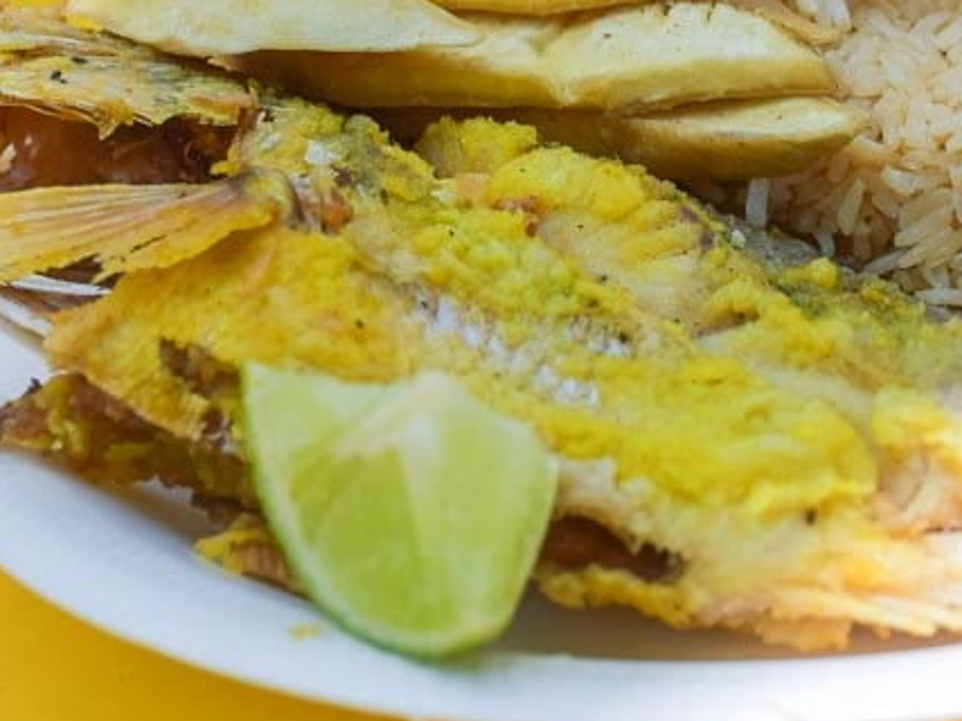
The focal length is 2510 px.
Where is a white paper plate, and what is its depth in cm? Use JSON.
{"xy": [548, 641], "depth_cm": 36.9}
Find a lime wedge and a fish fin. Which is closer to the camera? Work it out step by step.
Lime wedge: pixel (399, 501), depth ≈ 35.4 cm
Fish fin: pixel (39, 235), depth ≈ 39.8 cm
Compare the depths: 35.4 < 39.8
Closer to the camera: lime wedge
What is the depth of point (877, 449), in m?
0.379
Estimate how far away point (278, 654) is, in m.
0.346
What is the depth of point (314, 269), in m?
0.393
